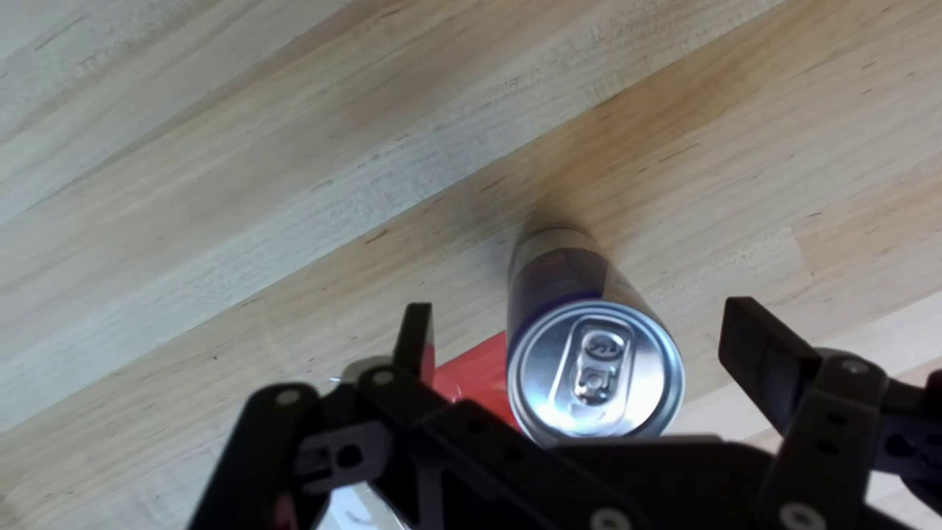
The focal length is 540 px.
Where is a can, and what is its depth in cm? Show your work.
Location: (593, 355)
Endpoints: (507, 341), (664, 326)
Span in the image = √((664 − 507)² + (341 − 326)²) = 158 px
True span ≈ 4.5 cm
Depth = focal length × true span / span in the image = 540 × 4.5 / 158 = 15.4 cm
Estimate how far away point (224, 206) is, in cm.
29.0
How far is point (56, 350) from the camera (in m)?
0.32
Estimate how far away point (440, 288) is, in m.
0.29
